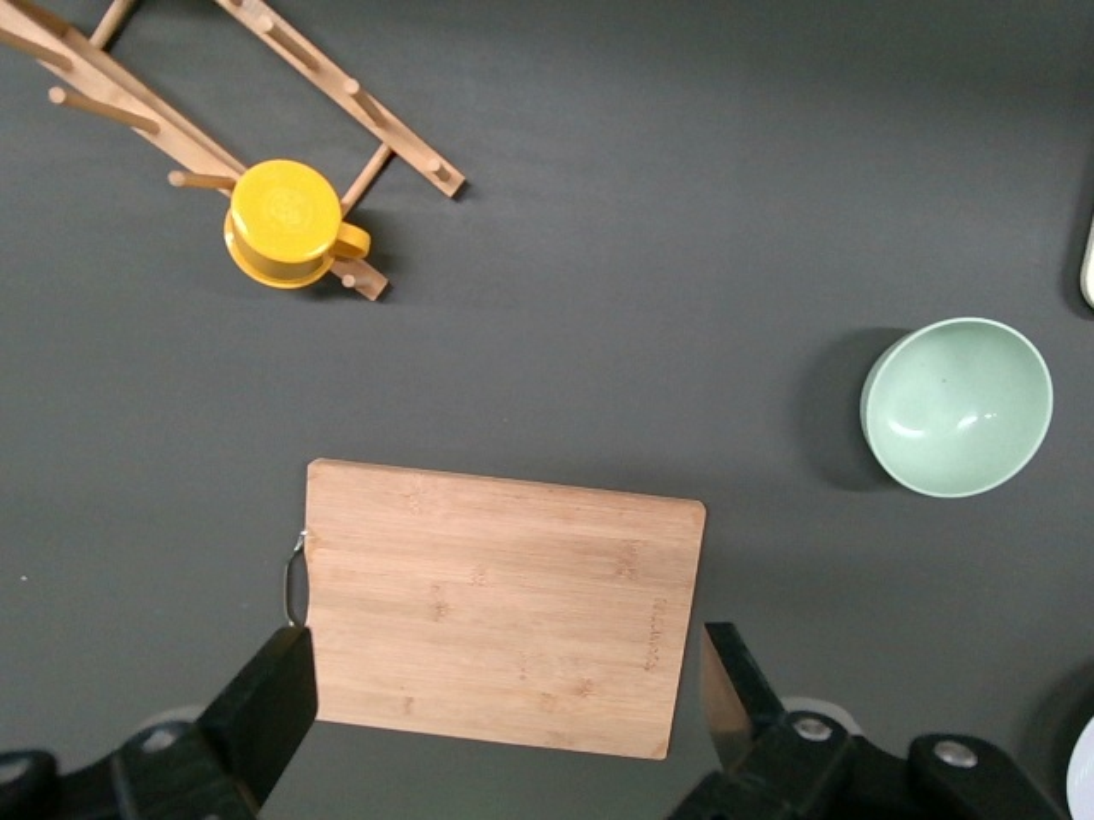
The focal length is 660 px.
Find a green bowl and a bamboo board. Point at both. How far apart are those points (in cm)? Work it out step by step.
Green bowl: pixel (959, 393), depth ≈ 52.5 cm
Bamboo board: pixel (499, 610), depth ≈ 56.5 cm
Gap across the image ≈ 41.3 cm
Depth gap = 56.5 - 52.5 = 4.0 cm
Distance = √(gap across the image² + depth gap²) = √(41.3² + 4.0²) = 41.5 cm
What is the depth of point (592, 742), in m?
0.584
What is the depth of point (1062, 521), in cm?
55.0
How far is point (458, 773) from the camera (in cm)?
60.6
